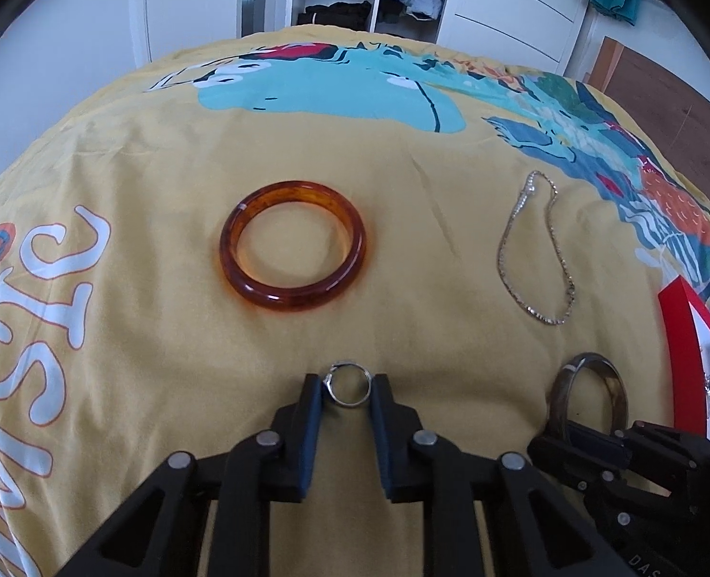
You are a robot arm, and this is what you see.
Q: What's the distance to the yellow bedspread at (x=160, y=343) from the camera position, in centimeters?
A: 10.5 centimeters
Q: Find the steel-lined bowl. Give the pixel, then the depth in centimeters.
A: not in this picture
